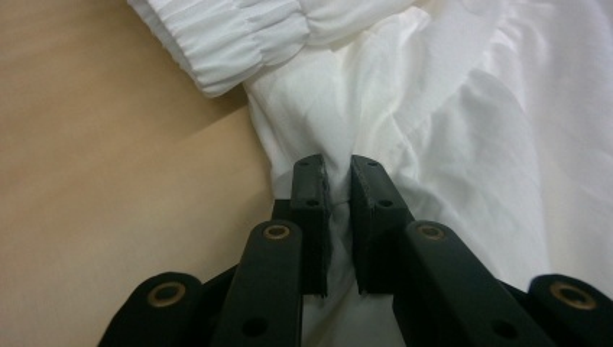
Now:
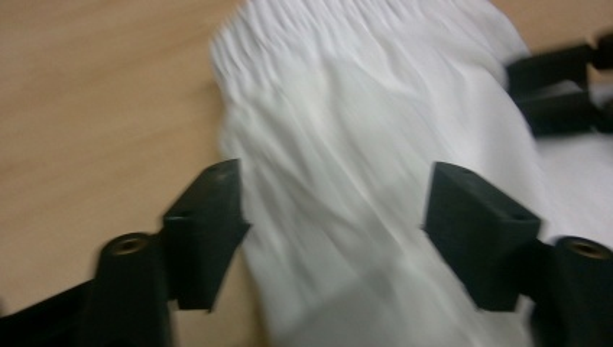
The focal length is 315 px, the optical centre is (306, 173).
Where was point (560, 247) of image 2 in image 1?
on the gripper
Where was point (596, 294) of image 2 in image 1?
on the gripper
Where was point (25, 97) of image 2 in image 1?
out of view
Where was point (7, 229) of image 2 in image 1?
out of view
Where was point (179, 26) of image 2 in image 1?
out of view
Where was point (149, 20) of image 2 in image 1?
out of view
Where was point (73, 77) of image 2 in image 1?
out of view
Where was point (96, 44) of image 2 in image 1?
out of view
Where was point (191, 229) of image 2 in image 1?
on the gripper
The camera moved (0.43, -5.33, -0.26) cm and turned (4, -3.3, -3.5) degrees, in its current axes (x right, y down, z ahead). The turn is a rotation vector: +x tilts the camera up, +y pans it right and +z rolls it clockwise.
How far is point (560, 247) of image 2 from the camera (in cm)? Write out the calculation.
Same point in image 1: it moves with the camera, so can't triangulate
Depth by eye ≈ 6.5 cm
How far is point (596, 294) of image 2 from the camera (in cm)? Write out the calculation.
Same point in image 1: it moves with the camera, so can't triangulate
Depth by eye ≈ 5.4 cm
